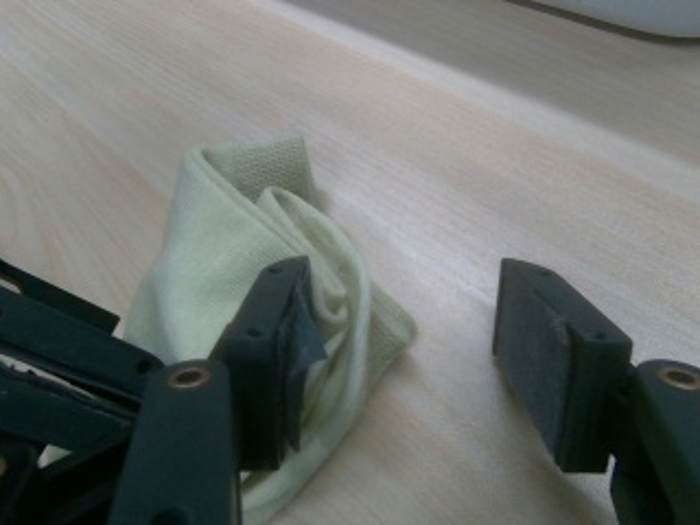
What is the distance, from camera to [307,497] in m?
0.111

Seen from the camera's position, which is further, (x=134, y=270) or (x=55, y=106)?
(x=55, y=106)

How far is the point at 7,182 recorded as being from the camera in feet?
0.605

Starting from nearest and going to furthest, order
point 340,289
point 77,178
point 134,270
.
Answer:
point 340,289 < point 134,270 < point 77,178

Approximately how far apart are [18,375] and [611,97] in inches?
6.20

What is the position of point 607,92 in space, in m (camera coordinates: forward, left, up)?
(0.136, -0.075, 0.049)

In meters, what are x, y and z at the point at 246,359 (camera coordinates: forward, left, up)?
(0.066, 0.014, -0.013)

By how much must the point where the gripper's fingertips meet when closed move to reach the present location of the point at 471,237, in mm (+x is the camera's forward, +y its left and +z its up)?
(16, -22, 13)

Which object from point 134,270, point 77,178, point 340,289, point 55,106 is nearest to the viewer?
point 340,289

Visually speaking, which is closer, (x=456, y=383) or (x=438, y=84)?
(x=456, y=383)

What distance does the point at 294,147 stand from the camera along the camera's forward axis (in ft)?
0.370

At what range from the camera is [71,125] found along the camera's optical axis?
189mm

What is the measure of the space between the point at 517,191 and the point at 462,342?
45 millimetres

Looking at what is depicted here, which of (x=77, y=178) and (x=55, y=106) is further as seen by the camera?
(x=55, y=106)

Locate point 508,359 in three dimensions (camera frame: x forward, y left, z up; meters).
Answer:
(0.089, -0.030, -0.018)

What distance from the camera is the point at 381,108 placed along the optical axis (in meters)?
0.154

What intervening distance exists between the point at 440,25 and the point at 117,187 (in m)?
0.127

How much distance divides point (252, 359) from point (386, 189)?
8.6 cm

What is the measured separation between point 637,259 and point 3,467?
128 mm

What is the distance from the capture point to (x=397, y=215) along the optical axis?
0.136m

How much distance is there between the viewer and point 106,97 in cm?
19.1

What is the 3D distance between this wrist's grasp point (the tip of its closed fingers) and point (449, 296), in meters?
0.018

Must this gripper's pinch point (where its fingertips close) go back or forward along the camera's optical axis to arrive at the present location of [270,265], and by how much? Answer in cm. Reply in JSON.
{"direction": "back", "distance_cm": 2.3}

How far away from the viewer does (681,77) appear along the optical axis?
5.20 inches

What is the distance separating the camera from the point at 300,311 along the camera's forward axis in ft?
0.267

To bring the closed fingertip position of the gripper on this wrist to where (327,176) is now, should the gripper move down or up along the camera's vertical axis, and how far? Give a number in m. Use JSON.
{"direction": "up", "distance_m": 0.033}

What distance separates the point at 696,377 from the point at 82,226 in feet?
0.573
